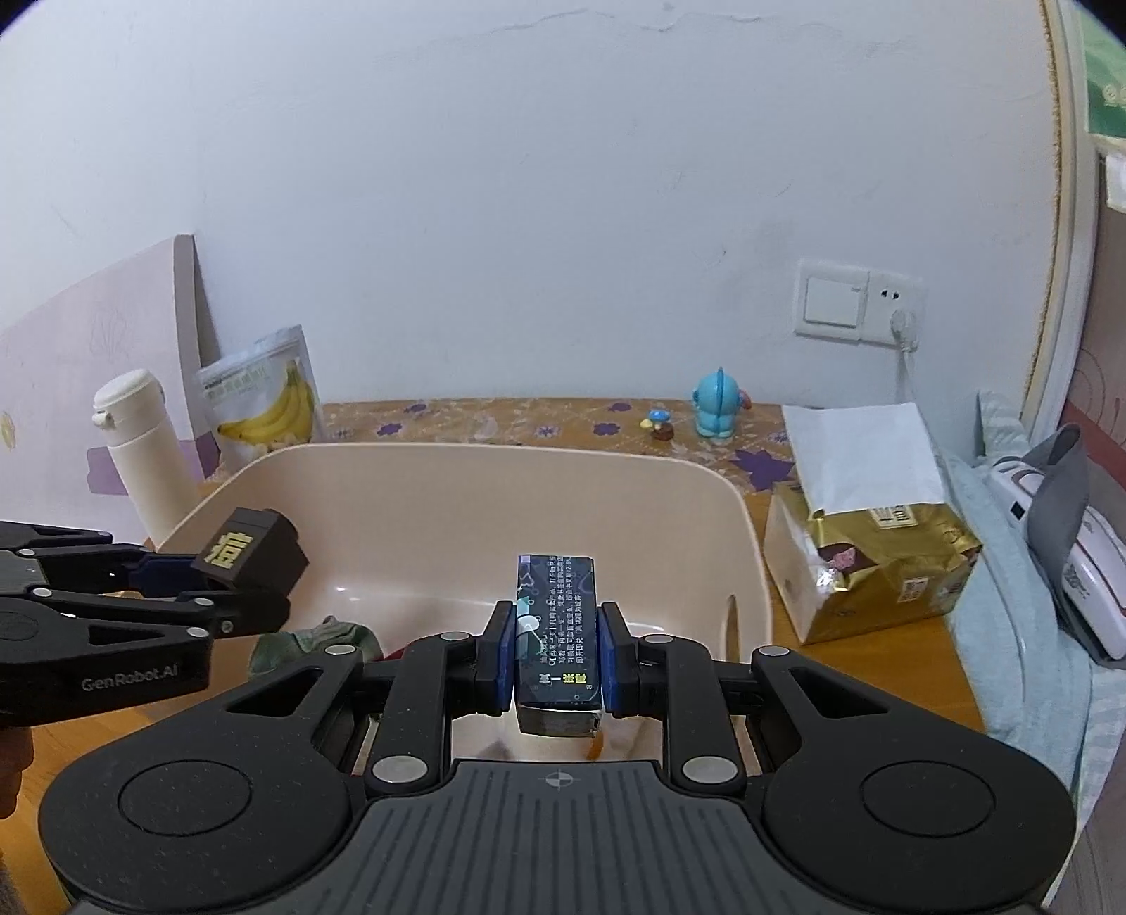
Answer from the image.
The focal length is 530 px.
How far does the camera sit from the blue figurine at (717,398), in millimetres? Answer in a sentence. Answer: From the lens, the blue figurine at (717,398) is about 499 millimetres away.
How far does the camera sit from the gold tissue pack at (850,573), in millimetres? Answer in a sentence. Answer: From the lens, the gold tissue pack at (850,573) is about 270 millimetres away.
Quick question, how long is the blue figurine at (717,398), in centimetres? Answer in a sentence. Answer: The estimated length of the blue figurine at (717,398) is 7.0 centimetres.
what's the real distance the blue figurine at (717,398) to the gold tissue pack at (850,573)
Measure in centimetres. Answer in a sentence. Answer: The estimated distance from the gold tissue pack at (850,573) to the blue figurine at (717,398) is 26.9 centimetres.
